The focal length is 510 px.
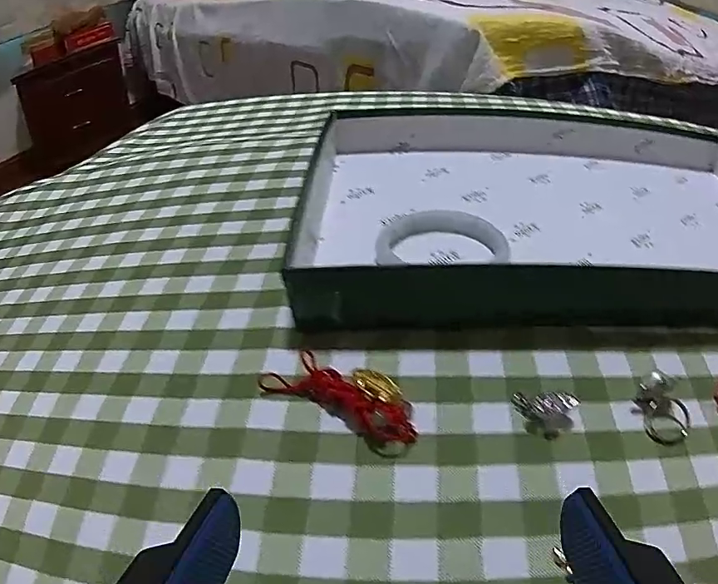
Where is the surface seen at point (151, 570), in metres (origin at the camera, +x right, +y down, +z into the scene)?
(-0.039, 0.048, 0.077)

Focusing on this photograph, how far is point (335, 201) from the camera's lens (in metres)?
0.325

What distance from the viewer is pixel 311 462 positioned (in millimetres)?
175

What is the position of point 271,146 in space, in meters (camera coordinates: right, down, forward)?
(-0.075, -0.124, 0.418)

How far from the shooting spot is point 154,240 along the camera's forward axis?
1.019ft

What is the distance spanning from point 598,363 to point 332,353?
0.116 metres

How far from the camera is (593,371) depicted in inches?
7.86

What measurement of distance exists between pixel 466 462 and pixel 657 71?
36.33 inches

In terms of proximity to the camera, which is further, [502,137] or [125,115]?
[125,115]

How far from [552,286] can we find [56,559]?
225 mm

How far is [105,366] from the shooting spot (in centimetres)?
22.3

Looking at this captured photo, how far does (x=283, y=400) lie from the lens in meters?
0.199

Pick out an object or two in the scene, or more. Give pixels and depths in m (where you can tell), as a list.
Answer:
- round table [27,344]: 0.241 m
- pale bangle [445,240]

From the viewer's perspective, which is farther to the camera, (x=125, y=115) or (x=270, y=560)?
(x=125, y=115)

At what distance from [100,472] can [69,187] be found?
327mm

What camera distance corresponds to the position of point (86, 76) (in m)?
1.744

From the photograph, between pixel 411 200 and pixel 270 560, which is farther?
pixel 411 200

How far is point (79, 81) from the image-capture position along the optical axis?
173.4 centimetres
